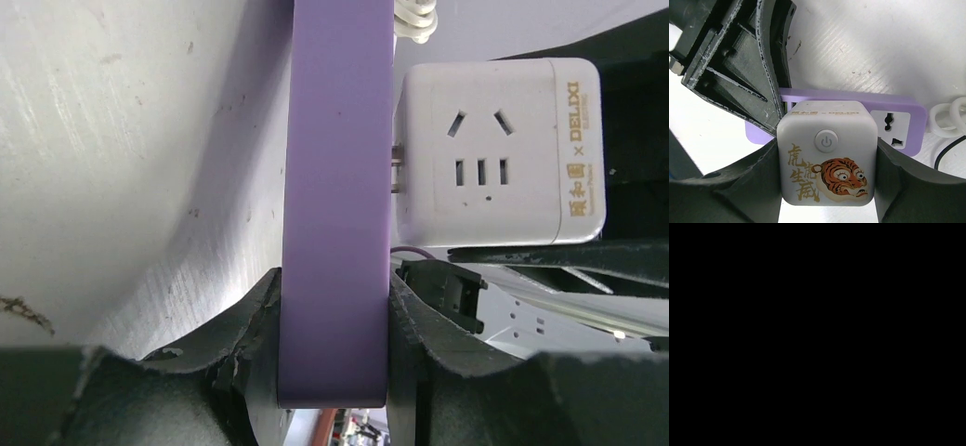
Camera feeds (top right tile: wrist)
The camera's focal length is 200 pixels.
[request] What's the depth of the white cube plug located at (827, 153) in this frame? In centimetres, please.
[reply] 11 cm
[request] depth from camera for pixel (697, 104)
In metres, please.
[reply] 0.28 m
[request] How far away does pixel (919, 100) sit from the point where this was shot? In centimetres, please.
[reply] 19 cm
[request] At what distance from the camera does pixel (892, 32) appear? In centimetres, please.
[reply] 19 cm
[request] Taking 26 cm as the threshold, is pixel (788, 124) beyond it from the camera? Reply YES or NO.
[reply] NO
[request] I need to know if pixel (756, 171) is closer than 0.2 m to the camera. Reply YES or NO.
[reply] YES
